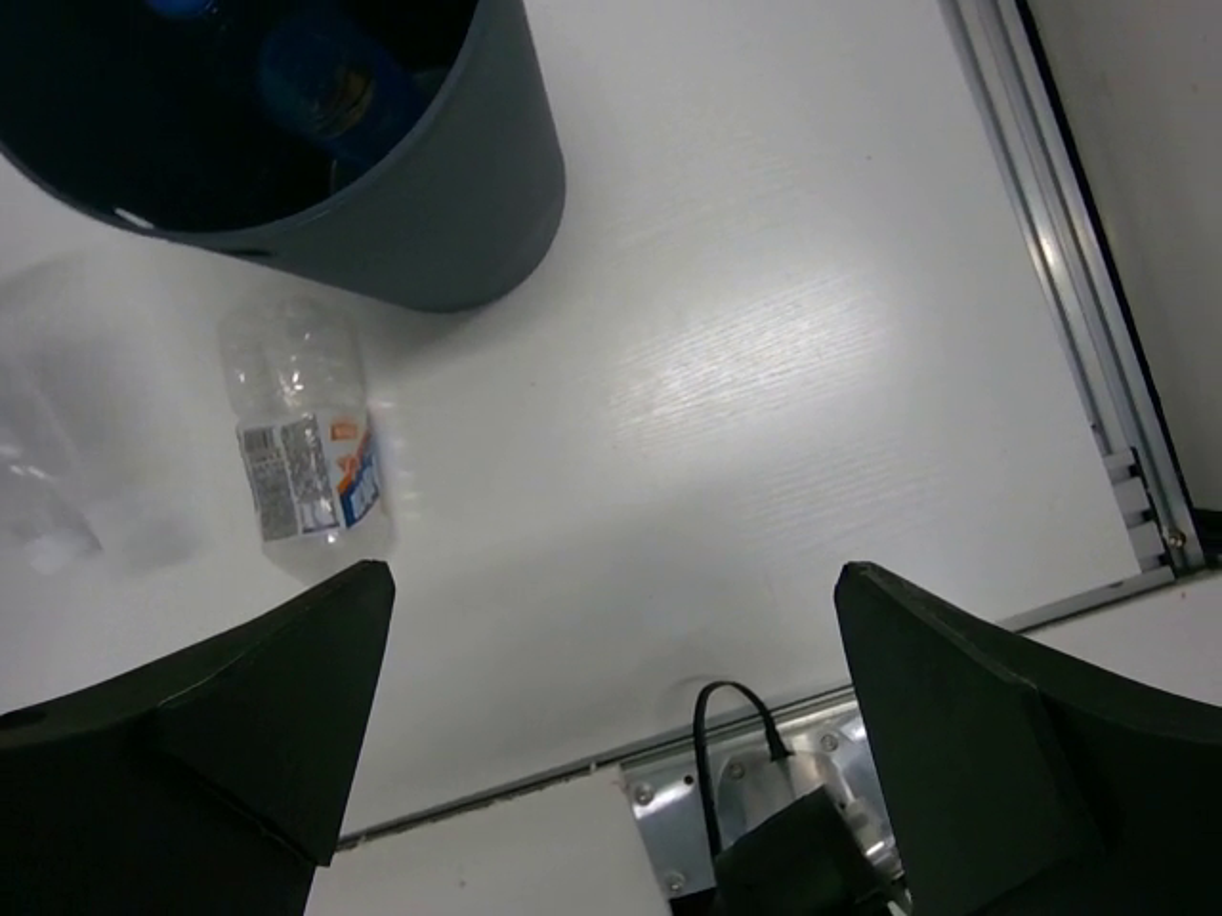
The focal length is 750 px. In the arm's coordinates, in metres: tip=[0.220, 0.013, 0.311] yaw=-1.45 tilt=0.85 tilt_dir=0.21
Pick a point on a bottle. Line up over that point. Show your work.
Bottle: pixel (294, 380)
Spot straight below the gripper: (668, 496)
Gap right in the image ≈ -0.242 m
Gap up in the image ≈ 0.075 m
Image right, in the arm's axes = (cos(yaw), sin(yaw)) = (cos(-1.45), sin(-1.45)) = (0.121, -0.993)
Image up, in the arm's axes = (-sin(yaw), cos(yaw)) = (0.993, 0.121)
Move = gap right × image right + gap up × image up = -0.242 × (0.121, -0.993) + 0.075 × (0.993, 0.121) = (0.045, 0.249) m
Target = tip + move = (0.220, 0.013) + (0.045, 0.249) = (0.265, 0.262) m
Distance to move = √(0.045² + 0.249²) = 0.253 m
Lined up before the move (within 0.02 m)? 0.253 ≥ 0.02, so no
